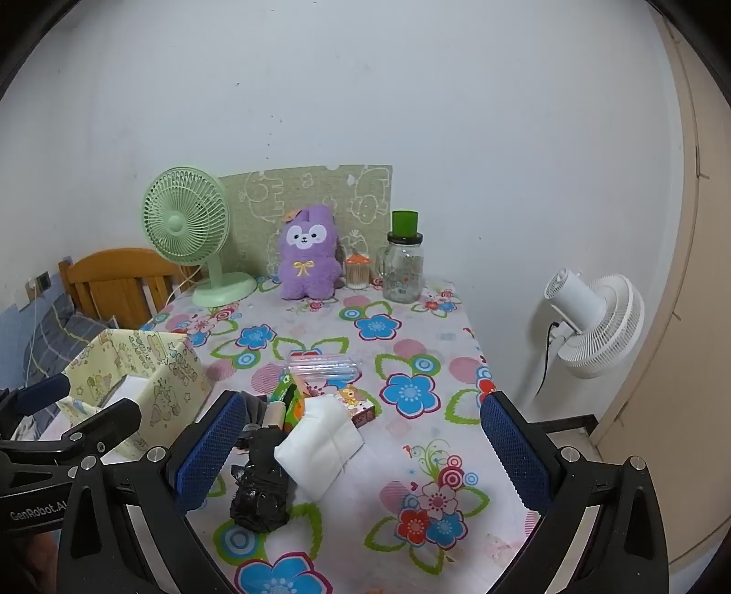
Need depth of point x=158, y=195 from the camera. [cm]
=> 41.4
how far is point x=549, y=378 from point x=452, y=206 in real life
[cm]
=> 72.1
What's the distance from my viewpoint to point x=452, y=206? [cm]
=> 61.6
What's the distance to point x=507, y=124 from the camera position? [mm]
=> 495
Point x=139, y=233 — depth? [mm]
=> 689
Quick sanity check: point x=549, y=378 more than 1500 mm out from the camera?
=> no
